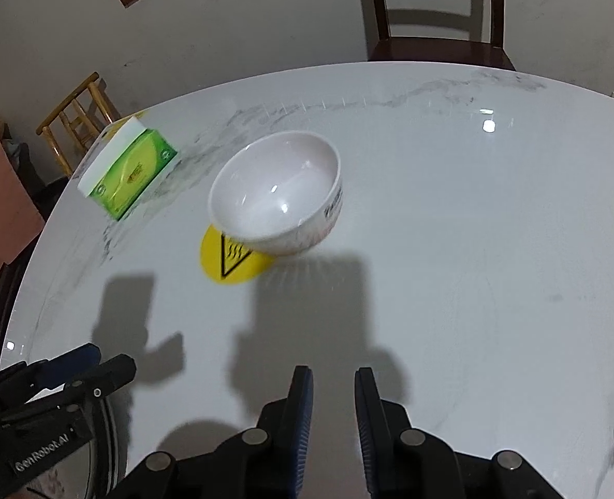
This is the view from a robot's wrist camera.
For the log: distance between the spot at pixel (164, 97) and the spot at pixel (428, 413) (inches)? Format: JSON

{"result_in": 58.1}

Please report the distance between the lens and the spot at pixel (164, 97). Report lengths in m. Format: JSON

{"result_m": 1.199}

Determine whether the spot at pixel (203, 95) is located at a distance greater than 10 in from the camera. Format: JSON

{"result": true}

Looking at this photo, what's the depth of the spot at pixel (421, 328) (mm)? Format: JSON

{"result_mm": 217}

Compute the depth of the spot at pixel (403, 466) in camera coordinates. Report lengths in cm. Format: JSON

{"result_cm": 6.3}

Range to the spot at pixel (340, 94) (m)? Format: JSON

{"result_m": 0.391}

